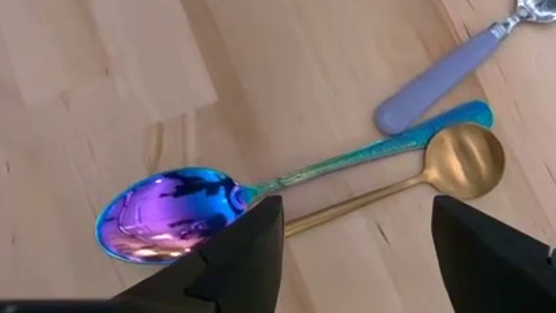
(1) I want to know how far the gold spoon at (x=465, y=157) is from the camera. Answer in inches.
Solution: roughly 8.2 in
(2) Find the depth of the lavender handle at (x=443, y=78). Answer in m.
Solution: roughly 0.226 m
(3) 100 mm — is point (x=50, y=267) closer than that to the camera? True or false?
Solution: false
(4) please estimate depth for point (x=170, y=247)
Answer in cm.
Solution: roughly 19.3 cm
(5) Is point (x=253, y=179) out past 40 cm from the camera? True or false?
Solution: false
